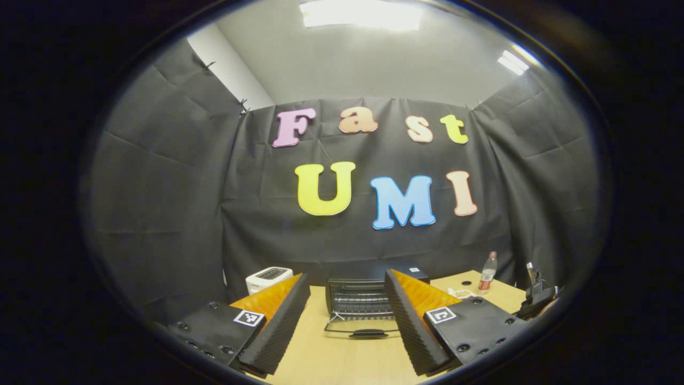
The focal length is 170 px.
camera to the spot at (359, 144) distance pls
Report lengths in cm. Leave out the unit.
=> 102.1
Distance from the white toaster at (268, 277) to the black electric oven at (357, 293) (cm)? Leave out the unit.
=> 39.2
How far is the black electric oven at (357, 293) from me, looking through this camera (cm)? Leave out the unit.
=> 64.7
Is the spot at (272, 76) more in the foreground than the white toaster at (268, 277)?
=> no
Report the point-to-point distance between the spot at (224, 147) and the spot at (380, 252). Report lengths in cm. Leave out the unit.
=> 125.1
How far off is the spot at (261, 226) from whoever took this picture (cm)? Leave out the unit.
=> 90.1
